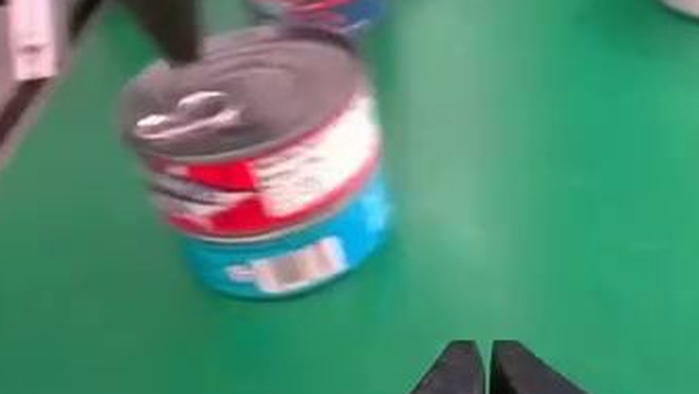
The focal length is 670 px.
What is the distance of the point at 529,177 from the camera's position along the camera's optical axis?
0.884 ft

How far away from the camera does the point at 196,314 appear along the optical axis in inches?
9.80

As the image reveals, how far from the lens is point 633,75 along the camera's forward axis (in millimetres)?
309

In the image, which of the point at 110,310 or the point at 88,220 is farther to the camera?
the point at 88,220

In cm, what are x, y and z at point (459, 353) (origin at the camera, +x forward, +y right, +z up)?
(9.6, 1.6, -2.3)

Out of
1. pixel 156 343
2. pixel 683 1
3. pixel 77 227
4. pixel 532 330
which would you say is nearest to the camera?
pixel 532 330

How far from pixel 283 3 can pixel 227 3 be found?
3.62 inches

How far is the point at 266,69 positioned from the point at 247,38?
23mm

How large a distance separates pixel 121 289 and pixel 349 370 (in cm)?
10.2

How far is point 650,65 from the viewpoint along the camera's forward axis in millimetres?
313

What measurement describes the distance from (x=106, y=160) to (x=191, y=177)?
13.6 cm

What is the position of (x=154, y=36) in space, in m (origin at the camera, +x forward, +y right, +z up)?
(0.236, -0.063, 0.052)

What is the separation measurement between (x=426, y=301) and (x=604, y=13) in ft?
0.703

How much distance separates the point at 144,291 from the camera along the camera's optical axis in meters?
0.264

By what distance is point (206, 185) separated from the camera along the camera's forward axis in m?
0.218

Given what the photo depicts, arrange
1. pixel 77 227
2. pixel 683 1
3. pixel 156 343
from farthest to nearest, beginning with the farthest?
1. pixel 683 1
2. pixel 77 227
3. pixel 156 343

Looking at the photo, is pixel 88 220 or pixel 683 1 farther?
pixel 683 1

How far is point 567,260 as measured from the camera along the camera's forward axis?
0.232m

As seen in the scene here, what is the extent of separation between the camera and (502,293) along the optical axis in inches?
8.95

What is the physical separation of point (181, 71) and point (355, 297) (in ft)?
0.329

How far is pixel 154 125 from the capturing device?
0.751 feet

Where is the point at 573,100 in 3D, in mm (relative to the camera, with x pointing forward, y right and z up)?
(303, 102, 44)

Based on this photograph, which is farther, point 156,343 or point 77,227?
point 77,227
